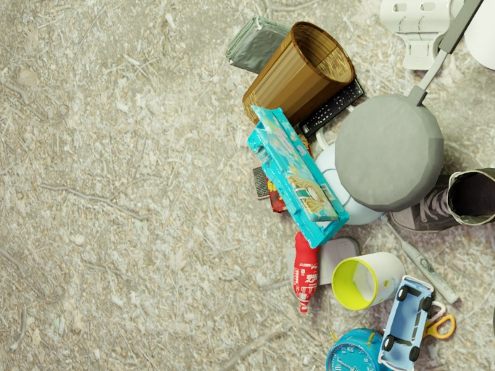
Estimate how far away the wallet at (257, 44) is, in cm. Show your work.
Opposite edges: (271, 20), (237, 67)
True size across the view ≈ 10.1 cm
Apparent size = √((271 − 237)² + (67 − 20)²) = 58 px
Focal length ≈ 670 px
Depth = focal length × true size ÷ apparent size = 670 × 10.1 ÷ 58 = 116.7 cm
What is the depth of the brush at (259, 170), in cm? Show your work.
Opposite edges: (252, 132), (263, 199)
True size across the view ≈ 12.8 cm
Apparent size = √((263 − 252)² + (199 − 132)²) = 68 px
Depth = focal length × true size ÷ apparent size = 670 × 12.8 ÷ 68 = 126.1 cm
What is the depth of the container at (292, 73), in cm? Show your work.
Opposite edges: (322, 29), (255, 123)
True size across the view ≈ 19.9 cm
Apparent size = √((322 − 255)² + (123 − 29)²) = 115 px
Depth = focal length × true size ÷ apparent size = 670 × 19.9 ÷ 115 = 115.9 cm
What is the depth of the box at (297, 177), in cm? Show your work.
Opposite edges: (251, 105), (333, 235)
True size across the view ≈ 24.5 cm
Apparent size = √((333 − 251)² + (235 − 105)²) = 154 px
Depth = focal length × true size ÷ apparent size = 670 × 24.5 ÷ 154 = 106.6 cm
